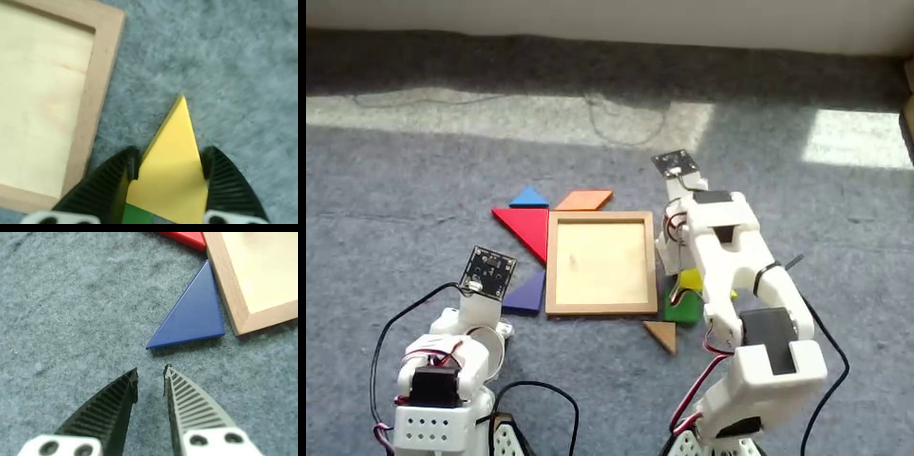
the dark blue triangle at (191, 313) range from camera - 126 millimetres
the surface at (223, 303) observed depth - 133 millimetres
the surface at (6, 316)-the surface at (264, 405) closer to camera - The surface at (264, 405)
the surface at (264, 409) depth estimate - 125 millimetres
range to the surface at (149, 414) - 135 millimetres
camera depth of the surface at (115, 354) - 140 millimetres
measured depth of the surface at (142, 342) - 138 millimetres
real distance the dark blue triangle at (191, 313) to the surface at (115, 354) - 56 millimetres
